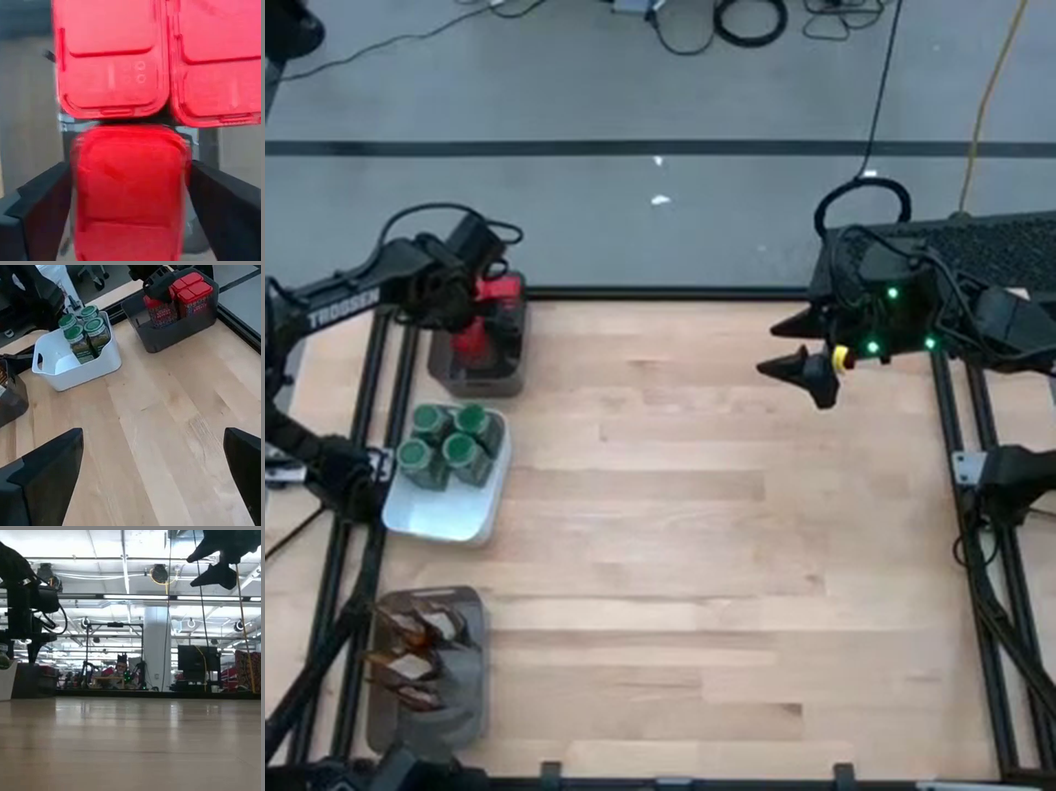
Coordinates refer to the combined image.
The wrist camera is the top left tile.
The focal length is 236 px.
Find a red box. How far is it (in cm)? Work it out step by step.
Pixel: (130, 196)
Endpoints: (77, 192), (184, 192)
Apparent size = 184 − 77 = 107 px
Real size ≈ 4.4 cm
Distance from the camera = focal length × real size / apparent size = 236 × 4.4 / 107 = 9.7 cm
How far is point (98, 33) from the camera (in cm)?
9.4
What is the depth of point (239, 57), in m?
0.091
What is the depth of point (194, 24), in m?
0.092
